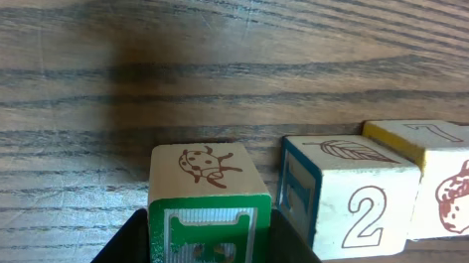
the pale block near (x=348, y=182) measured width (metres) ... 0.042
